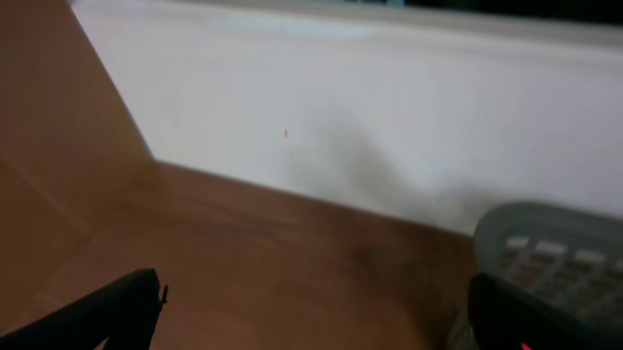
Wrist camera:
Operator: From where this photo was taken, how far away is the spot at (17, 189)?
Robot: approx. 47.7 cm
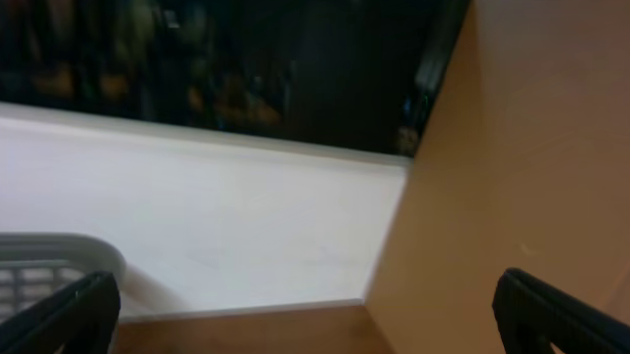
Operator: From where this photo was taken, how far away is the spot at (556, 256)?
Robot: approx. 45.0 cm
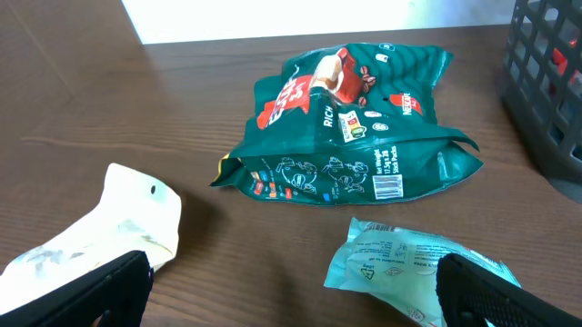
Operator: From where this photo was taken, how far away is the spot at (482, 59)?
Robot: approx. 43.4 cm
